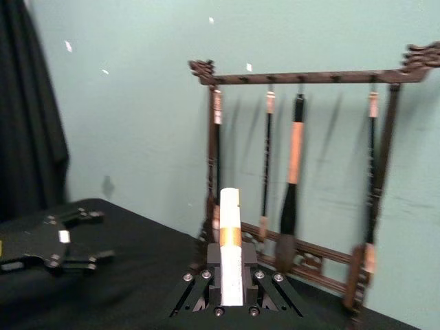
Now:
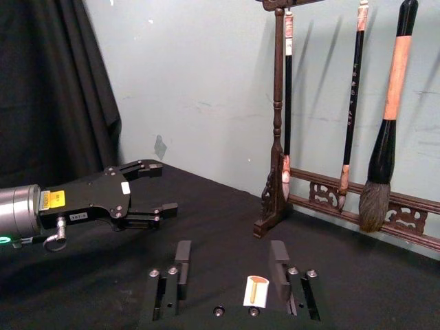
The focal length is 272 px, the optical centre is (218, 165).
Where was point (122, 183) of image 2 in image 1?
[61, 232]
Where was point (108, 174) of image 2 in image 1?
[48, 223]
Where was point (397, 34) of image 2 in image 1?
[292, 120]
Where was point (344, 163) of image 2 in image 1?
[262, 215]
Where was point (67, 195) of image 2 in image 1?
[4, 245]
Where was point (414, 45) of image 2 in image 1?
[312, 125]
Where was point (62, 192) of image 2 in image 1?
[0, 242]
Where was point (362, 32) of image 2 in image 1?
[270, 114]
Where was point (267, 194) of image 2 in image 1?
[201, 239]
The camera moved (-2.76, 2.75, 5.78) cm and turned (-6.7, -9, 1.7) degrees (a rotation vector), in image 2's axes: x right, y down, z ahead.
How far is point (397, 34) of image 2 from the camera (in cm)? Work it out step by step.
Same point in image 1: (292, 120)
Lens distortion: small
Without the rotation = (292, 120) rotated by (6.7, 9, -1.7) degrees = (341, 80)
Parallax in x = 341 - 397 = -56 px
Pixels from centre = 341 - 218 = 123 px
Depth = (focal length * move right - pixels from centre * move ahead) / parallax = (272 * (-2.76) - 123 * 5.78) / (-56) = (-750.72 - 710.94) / (-56) = -1461.66 / (-56) = 26.1 cm
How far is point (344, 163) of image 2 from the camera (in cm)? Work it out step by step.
Same point in image 1: (262, 215)
Lens distortion: small
Without the rotation = (262, 215) rotated by (6.7, 9, -1.7) degrees = (307, 182)
Parallax in x = 307 - 344 = -37 px
Pixels from centre = 307 - 218 = 89 px
Depth = (focal length * move right - pixels from centre * move ahead) / parallax = (272 * (-2.76) - 89 * 5.78) / (-37) = (-750.72 - 514.42) / (-37) = -1265.14 / (-37) = 34.2 cm
